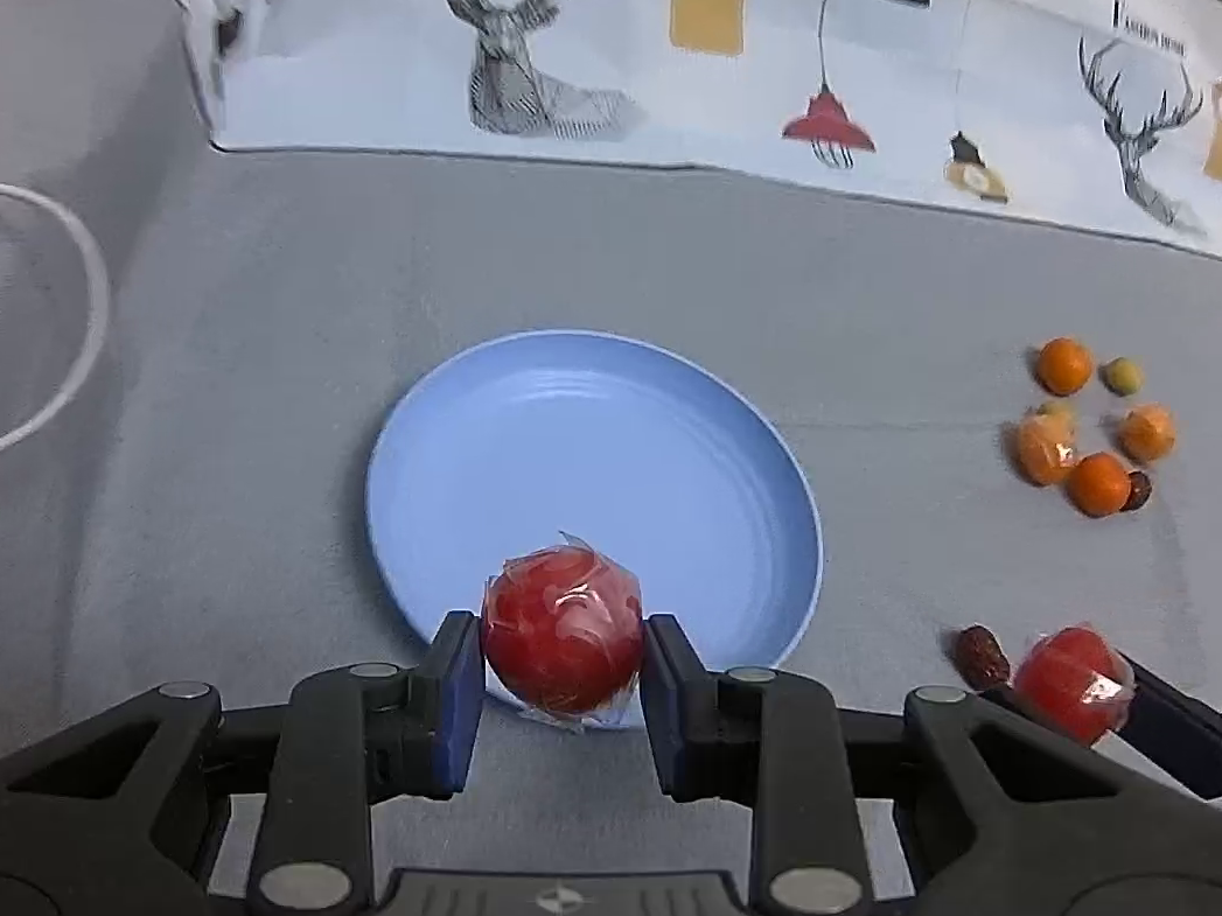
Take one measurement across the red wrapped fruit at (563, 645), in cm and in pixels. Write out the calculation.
Physical size: about 2.9 cm
Opposite edges: (559, 544), (567, 717)
Apparent size = sqrt((567 - 559)^2 + (717 - 544)^2) = 173 px
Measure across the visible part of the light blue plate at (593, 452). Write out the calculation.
Physical size: about 19.8 cm
Opposite edges: (366, 471), (816, 515)
Apparent size = sqrt((816 - 366)^2 + (515 - 471)^2) = 452 px
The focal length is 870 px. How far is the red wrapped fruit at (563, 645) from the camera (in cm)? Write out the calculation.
Depth = focal length * physical size / apparent size = 870 * 2.9 / 173 = 14.6 cm
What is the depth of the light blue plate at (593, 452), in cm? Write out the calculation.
Depth = focal length * physical size / apparent size = 870 * 19.8 / 452 = 38.1 cm
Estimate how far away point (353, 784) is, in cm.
7.6
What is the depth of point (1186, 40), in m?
0.634
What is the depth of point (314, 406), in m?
0.392
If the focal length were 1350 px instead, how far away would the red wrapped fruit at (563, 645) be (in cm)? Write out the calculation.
Depth = focal length * physical size / apparent size = 1350 * 2.9 / 173 = 22.6 cm
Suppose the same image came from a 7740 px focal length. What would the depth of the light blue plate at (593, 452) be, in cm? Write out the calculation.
Depth = focal length * physical size / apparent size = 7740 * 19.8 / 452 = 339.1 cm
